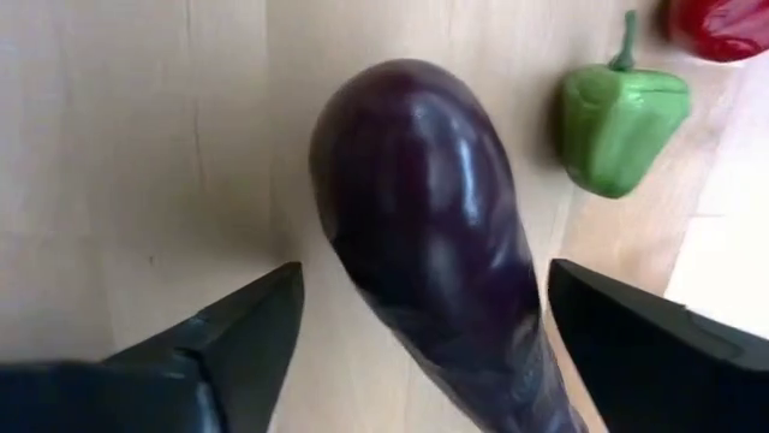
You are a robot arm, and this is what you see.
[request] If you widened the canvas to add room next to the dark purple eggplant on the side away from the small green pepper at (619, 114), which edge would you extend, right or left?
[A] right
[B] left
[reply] B
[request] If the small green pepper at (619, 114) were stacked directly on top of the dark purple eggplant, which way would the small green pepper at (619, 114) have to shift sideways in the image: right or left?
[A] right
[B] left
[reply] B
